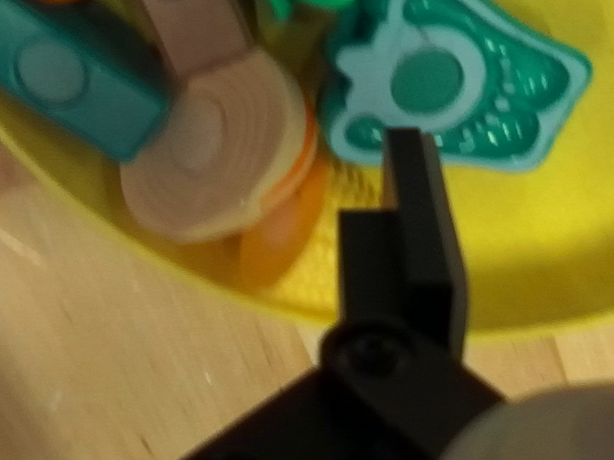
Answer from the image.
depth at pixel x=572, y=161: 24.7 cm
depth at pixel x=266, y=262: 23.7 cm
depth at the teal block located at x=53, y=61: 21.5 cm
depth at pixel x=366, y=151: 22.2 cm
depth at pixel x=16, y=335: 29.8 cm
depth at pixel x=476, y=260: 26.0 cm
